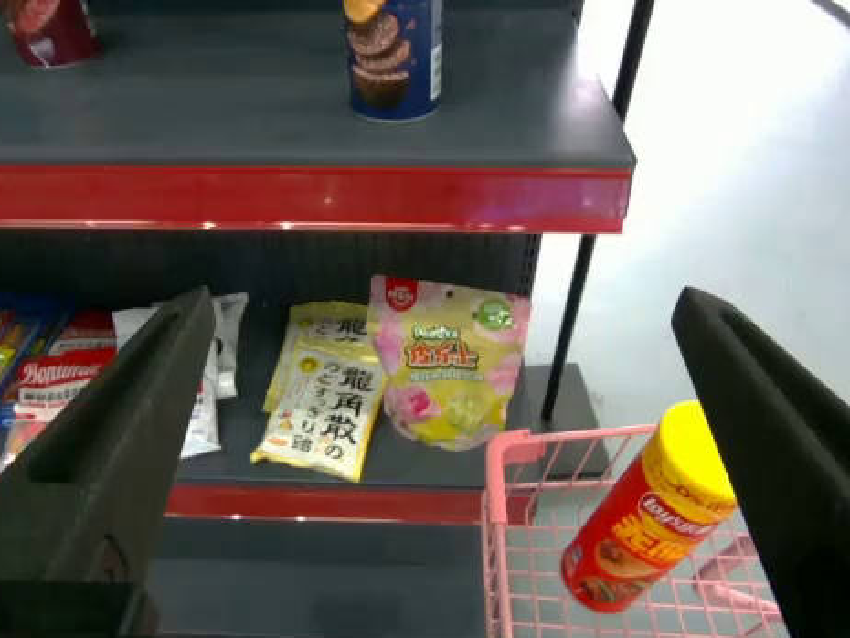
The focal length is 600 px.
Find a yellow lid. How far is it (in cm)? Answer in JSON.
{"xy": [691, 456], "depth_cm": 36.3}
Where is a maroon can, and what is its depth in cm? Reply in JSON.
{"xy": [61, 46], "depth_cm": 49.3}
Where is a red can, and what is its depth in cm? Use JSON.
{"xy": [671, 499], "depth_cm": 37.7}
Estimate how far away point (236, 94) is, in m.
0.461
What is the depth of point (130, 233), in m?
0.810
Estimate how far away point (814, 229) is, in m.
1.953
